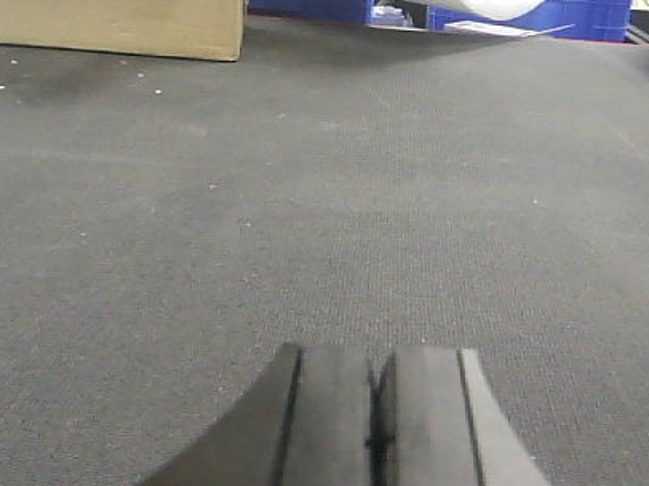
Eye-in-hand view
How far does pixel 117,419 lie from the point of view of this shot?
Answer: Approx. 0.334 meters.
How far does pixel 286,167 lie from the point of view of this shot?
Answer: Approx. 0.637 meters.
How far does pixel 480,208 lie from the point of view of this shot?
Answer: Approx. 0.579 meters.
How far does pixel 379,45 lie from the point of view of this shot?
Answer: Approx. 1.130 meters.
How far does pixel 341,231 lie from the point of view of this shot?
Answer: Approx. 0.525 meters.
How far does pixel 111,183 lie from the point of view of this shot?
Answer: Approx. 0.582 meters.
